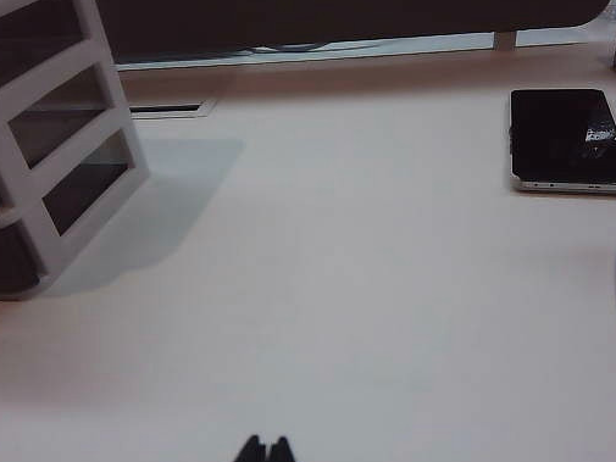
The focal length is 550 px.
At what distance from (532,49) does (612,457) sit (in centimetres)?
50.9

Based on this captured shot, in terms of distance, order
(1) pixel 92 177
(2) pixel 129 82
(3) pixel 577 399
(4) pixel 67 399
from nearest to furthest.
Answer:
(3) pixel 577 399 → (4) pixel 67 399 → (1) pixel 92 177 → (2) pixel 129 82

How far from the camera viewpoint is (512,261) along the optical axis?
31.8 centimetres

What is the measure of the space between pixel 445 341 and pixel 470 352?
13 millimetres

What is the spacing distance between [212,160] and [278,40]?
231 mm

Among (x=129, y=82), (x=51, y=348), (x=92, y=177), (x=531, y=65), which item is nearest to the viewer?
(x=51, y=348)

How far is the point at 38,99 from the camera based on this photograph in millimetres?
339

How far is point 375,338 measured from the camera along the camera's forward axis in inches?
11.08

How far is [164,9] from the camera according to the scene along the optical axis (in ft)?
2.082

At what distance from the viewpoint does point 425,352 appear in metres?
0.269

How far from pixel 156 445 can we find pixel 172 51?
530 millimetres

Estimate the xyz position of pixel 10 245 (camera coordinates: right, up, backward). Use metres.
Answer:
(-0.170, -0.008, -0.323)

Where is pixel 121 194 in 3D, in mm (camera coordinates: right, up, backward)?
(-142, 28, -427)

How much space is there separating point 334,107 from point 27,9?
0.276m

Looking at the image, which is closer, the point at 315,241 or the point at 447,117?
the point at 315,241

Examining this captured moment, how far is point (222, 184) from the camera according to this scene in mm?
436

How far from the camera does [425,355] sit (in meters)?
0.268

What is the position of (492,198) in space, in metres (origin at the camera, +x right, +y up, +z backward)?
(0.125, 0.022, -0.376)

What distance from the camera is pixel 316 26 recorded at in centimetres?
61.9

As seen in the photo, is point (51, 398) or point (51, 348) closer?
point (51, 398)

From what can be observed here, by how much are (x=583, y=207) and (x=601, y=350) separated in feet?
0.411

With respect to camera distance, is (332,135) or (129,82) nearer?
(332,135)

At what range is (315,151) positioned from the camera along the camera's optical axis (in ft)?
1.523
